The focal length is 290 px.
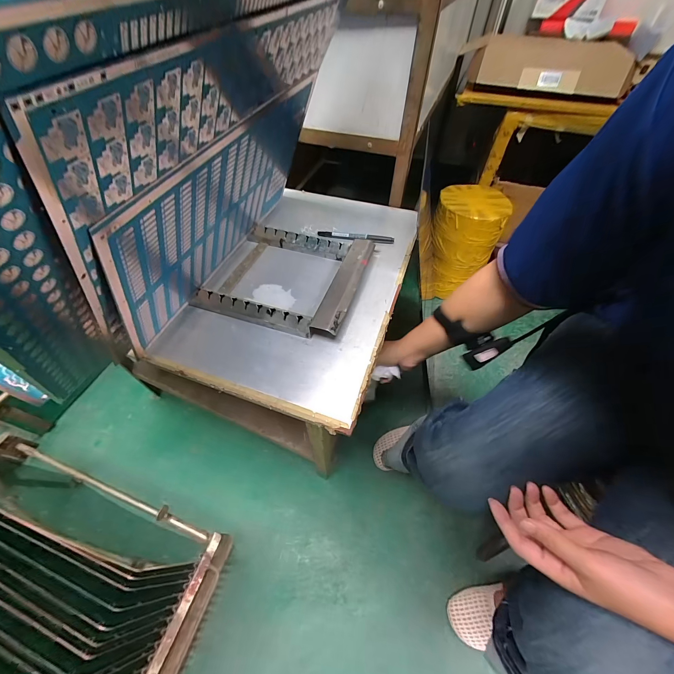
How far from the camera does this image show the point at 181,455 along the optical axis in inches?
29.74

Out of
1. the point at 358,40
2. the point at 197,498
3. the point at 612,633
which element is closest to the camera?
the point at 612,633

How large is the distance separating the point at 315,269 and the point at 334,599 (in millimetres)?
675

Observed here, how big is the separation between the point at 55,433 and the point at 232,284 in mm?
788

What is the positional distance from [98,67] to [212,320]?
0.311 m

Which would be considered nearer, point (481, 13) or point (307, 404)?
point (307, 404)

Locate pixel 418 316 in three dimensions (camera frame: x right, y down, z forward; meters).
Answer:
(0.303, -0.076, 1.062)

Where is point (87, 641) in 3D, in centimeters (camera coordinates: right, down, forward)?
(-26.9, 32.8, 30.8)

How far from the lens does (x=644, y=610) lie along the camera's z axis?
0.227 meters

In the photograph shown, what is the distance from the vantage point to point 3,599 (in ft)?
1.080

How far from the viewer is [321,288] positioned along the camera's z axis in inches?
17.23

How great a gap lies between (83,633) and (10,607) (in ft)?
0.322

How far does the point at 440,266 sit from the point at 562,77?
55.7cm

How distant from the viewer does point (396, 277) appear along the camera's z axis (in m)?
0.458

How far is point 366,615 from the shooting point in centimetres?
59.0

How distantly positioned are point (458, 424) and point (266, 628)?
587mm

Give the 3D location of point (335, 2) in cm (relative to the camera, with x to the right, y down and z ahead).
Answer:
(-0.1, -36.6, 31.3)

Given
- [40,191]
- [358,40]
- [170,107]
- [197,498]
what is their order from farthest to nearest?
[197,498] > [358,40] > [170,107] > [40,191]

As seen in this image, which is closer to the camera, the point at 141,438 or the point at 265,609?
the point at 265,609

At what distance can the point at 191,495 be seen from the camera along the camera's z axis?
696mm

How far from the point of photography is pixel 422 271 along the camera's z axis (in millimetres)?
1053

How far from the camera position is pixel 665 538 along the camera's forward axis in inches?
11.03

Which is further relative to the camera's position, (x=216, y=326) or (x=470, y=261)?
(x=470, y=261)
